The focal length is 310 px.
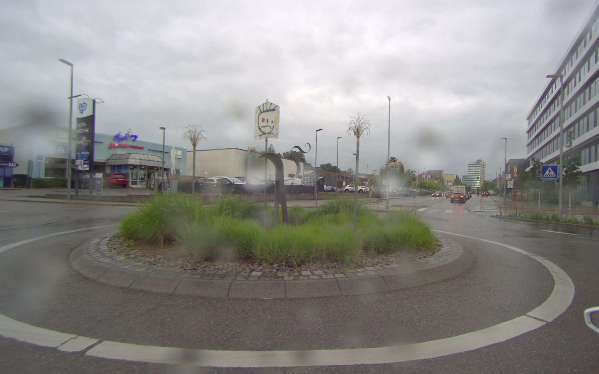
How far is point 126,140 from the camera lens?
38.4 metres

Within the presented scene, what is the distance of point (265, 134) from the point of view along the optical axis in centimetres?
967

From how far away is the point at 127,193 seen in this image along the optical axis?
66.8ft

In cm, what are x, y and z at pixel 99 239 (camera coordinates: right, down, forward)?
(-469, 111, 711)

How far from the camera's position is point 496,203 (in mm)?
21279

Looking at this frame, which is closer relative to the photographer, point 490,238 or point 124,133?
point 490,238

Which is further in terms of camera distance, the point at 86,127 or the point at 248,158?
the point at 248,158

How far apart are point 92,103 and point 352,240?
22421 mm

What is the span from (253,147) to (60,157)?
26088 millimetres

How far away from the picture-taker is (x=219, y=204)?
9989 mm

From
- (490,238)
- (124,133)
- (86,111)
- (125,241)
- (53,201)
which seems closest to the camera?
(125,241)

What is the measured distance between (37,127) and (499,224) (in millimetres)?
40987

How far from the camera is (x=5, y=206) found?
13965 millimetres

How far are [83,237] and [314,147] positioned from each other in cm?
3087

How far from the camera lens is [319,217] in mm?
9174

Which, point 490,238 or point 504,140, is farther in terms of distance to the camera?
point 504,140

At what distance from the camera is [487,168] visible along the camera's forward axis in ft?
64.1

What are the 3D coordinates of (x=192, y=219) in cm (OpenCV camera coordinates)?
(-225, 59, 634)

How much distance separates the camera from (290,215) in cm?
957

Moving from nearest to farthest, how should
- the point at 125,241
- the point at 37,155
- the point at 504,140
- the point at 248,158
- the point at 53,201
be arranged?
the point at 125,241 < the point at 53,201 < the point at 504,140 < the point at 37,155 < the point at 248,158

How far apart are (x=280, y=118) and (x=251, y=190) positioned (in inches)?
743

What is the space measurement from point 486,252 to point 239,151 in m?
46.2

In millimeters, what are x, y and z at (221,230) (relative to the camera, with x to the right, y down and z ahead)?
(-1404, 695, 5395)
